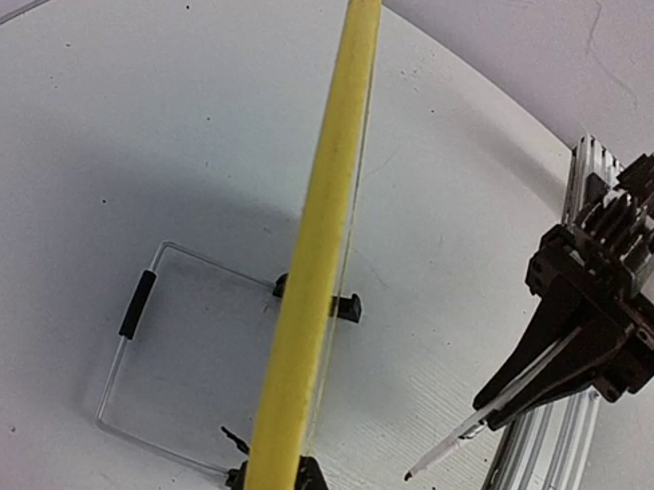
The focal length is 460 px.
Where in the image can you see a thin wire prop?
[138, 309]

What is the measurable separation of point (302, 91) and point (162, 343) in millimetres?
329

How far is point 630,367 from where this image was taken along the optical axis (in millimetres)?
211

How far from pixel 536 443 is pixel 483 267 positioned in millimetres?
194

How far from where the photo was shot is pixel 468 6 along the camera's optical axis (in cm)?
66.4

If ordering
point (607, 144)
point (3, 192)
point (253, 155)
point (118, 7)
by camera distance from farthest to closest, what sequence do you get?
point (607, 144) → point (118, 7) → point (253, 155) → point (3, 192)

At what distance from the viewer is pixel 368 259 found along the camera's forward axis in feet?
1.389

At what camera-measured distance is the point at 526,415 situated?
39.9 centimetres

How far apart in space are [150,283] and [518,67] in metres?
0.666

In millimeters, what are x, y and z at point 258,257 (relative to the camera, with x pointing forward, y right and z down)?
(382, -58, 10)

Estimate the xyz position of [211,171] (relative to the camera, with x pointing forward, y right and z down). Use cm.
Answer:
(40.6, -10.5, -6.8)

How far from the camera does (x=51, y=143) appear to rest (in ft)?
1.171

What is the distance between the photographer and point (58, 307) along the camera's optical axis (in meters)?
0.297

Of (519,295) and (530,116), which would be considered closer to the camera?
(519,295)

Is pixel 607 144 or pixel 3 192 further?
pixel 607 144

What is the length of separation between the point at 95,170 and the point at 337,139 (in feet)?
1.205

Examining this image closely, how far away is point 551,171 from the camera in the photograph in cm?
63.5

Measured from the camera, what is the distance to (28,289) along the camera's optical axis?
29.3 cm
